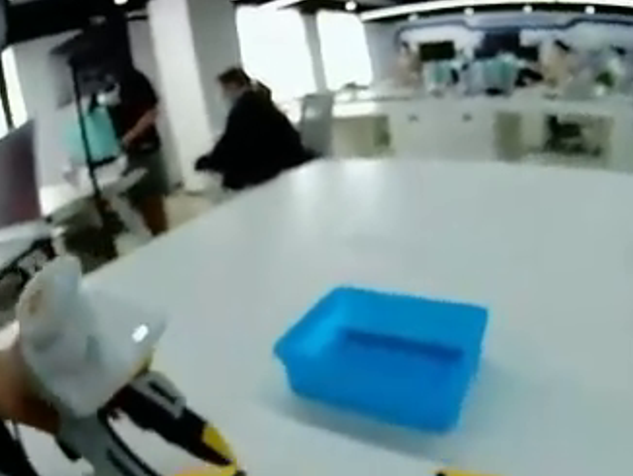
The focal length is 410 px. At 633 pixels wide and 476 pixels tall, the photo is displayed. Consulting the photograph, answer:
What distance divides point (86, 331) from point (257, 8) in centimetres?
528.1

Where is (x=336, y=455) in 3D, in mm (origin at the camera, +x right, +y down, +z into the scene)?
(15, 174, 297)

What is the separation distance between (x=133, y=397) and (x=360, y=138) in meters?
3.29

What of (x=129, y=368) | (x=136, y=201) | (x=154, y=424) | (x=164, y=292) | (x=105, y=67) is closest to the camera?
(x=129, y=368)

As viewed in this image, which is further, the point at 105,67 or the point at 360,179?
the point at 105,67

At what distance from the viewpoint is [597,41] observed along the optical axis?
3689 millimetres

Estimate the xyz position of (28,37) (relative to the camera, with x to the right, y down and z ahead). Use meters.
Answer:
(-2.876, -2.047, 2.998)

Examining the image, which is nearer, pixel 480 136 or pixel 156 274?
pixel 156 274

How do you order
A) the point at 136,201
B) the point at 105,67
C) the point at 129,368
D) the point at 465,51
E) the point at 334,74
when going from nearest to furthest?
the point at 129,368 < the point at 105,67 < the point at 136,201 < the point at 465,51 < the point at 334,74

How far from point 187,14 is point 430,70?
2932mm

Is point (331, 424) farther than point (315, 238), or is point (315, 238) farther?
point (315, 238)

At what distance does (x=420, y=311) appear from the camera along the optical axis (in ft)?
1.30

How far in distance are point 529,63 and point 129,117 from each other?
4.33 metres

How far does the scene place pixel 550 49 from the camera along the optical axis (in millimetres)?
3901

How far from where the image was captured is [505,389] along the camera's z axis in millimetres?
325

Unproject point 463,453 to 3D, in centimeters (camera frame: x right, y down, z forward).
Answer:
(11.3, 16.6, 27.3)

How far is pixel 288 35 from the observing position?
497.3cm

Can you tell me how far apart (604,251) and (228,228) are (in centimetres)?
72.7

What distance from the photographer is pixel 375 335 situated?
0.43 m

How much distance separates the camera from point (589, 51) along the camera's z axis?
3.78 m

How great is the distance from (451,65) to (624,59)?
222.6 centimetres

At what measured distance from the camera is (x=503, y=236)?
2.029 ft

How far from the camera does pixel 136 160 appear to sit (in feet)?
7.62
